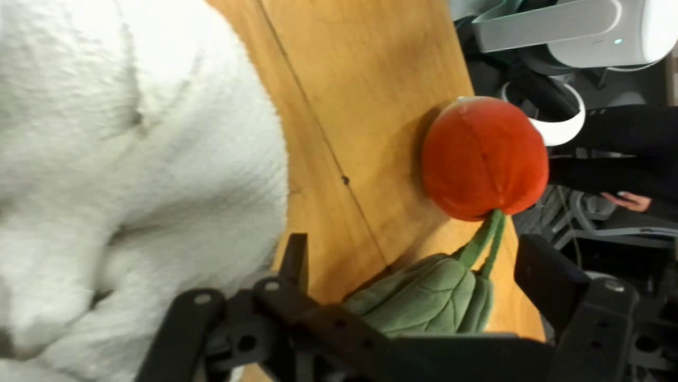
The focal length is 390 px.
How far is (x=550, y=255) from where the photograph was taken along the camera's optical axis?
136 millimetres

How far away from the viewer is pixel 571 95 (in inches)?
16.53

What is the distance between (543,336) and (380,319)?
28.2 cm

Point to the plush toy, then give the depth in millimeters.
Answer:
(476, 186), 220 millimeters

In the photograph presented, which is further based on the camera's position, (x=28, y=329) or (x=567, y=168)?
(x=567, y=168)

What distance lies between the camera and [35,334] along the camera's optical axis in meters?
0.10

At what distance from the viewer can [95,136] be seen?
0.377 ft

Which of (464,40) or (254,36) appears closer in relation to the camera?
(254,36)

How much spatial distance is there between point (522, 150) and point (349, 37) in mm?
114

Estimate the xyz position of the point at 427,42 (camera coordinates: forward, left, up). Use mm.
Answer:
(258, -57, 100)

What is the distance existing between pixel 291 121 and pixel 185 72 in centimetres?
8.0

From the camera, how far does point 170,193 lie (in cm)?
11.8

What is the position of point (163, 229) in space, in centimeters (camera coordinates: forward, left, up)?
(11.9, 5.4, -1.1)

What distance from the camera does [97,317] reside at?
0.11 m

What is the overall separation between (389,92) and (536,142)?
0.09 meters

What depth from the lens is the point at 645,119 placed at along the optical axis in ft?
3.22

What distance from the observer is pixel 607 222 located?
1544 mm

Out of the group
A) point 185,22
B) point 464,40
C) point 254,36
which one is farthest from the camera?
point 464,40
